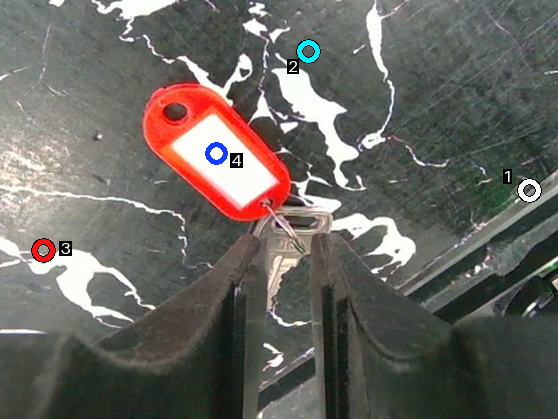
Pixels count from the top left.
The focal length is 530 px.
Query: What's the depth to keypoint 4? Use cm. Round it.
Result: 14 cm
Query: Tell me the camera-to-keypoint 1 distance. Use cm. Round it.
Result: 18 cm
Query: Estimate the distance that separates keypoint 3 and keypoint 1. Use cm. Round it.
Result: 16 cm
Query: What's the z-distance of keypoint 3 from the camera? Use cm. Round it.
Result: 15 cm
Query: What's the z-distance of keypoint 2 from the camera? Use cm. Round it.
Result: 13 cm
